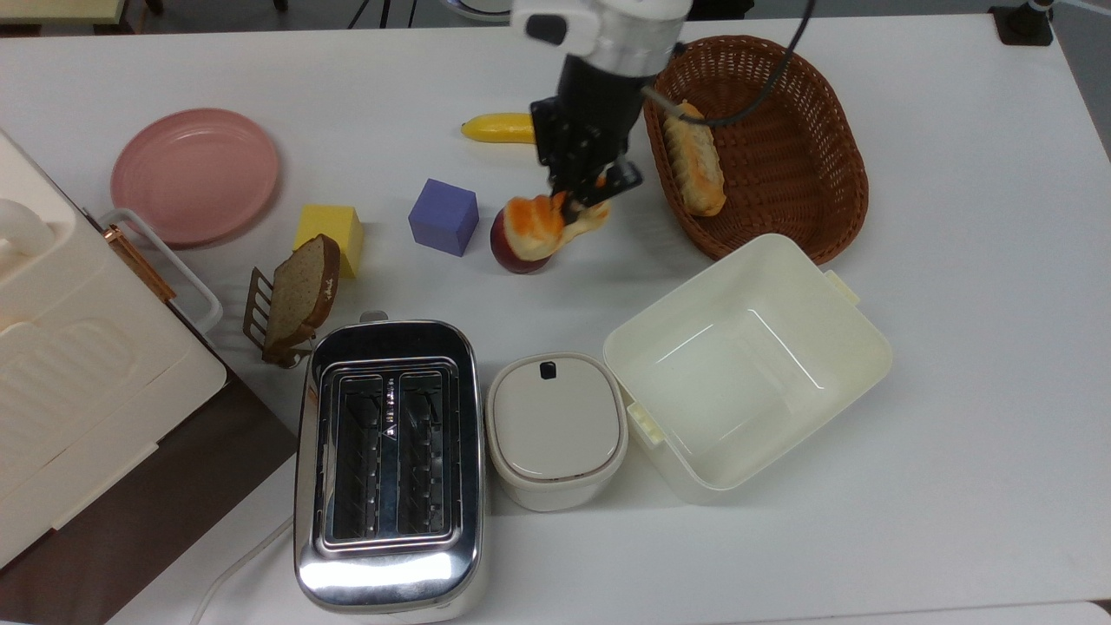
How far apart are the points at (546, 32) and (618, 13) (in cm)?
5.9
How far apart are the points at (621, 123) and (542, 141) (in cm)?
10.2
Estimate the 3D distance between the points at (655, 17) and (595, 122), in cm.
10.0
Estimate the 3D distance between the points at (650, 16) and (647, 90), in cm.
7.5
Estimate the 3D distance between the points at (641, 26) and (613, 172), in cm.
14.0
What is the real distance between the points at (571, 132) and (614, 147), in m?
0.05
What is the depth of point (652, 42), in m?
0.58
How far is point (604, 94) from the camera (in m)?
0.62
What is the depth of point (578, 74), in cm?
62.0
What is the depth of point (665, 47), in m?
0.59
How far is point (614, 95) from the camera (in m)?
0.62
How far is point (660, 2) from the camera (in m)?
0.56
